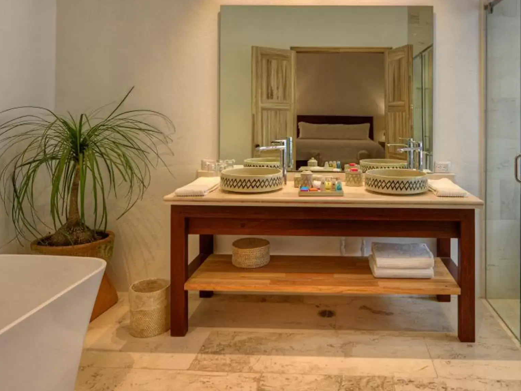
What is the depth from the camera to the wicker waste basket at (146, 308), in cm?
235.5
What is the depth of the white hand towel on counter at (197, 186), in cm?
241.0
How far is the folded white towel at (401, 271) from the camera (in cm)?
237.9
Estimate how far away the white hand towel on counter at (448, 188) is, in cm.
244.3
